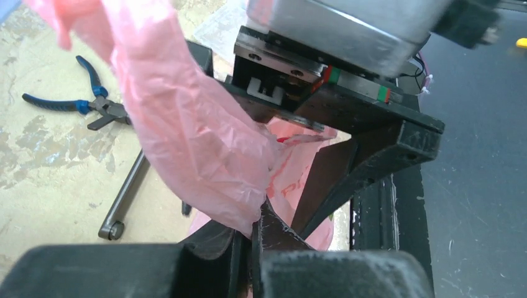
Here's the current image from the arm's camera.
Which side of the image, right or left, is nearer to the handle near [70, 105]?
Left.
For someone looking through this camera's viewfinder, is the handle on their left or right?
Left.
